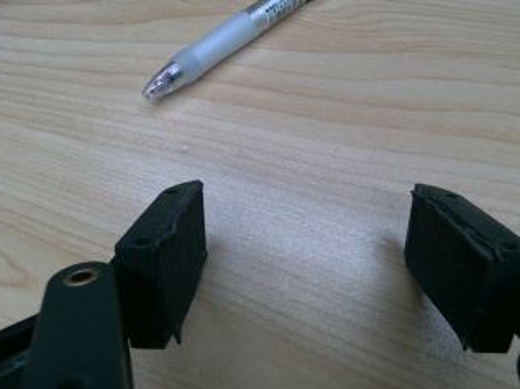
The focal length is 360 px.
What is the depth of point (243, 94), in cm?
13.8
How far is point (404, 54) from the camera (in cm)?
15.0
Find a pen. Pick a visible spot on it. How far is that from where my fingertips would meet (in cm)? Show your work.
Where the fingertips would meet: at (304, 217), depth ≈ 11.2 cm
Pen: at (217, 45), depth ≈ 13.9 cm
Ahead = object depth − fingertip depth = 13.9 − 11.2 = 2.7 cm
Right of the fingertips ≈ -3.2 cm
Down from the fingertips ≈ -6.6 cm
Straight-line distance = √(ahead² + right² + down²) = √(2.7² + (-3.2)² + (-6.6)²) = 7.8 cm
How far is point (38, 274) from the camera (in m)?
0.103
